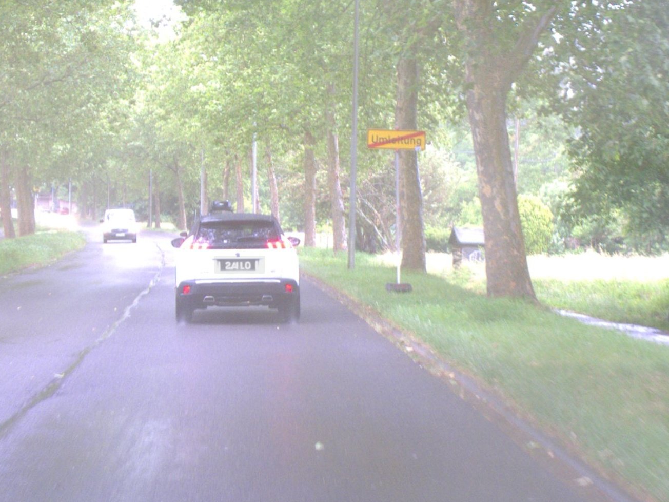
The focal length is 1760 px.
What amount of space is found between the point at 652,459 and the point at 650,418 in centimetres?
193

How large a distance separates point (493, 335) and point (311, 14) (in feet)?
114

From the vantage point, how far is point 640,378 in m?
14.5

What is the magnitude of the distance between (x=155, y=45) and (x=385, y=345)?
148ft

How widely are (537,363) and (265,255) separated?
867 centimetres

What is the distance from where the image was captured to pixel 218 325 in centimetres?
2410

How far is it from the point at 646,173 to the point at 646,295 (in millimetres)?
15068

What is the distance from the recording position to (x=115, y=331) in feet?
75.3

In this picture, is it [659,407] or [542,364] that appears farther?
[542,364]

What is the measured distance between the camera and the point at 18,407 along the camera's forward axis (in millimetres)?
13897

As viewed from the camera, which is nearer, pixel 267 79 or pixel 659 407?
pixel 659 407

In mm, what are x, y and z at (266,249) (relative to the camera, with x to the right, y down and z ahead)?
(-920, -17, 23704)

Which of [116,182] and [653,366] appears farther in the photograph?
[116,182]

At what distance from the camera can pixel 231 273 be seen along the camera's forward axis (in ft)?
77.6

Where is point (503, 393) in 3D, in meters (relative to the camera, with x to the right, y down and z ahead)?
(1.40, 1.18, 14.66)

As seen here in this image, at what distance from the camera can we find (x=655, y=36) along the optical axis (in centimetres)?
2777

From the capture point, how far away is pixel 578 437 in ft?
37.7

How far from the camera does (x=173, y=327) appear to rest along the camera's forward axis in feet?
78.0

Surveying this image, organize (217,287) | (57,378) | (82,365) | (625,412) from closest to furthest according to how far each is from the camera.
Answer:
(625,412), (57,378), (82,365), (217,287)

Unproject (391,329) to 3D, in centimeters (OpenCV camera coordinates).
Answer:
(74, 102, 2303)

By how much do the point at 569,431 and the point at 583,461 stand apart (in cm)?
104

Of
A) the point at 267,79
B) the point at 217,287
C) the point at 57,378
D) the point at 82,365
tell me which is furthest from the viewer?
the point at 267,79

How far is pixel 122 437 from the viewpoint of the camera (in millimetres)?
12167
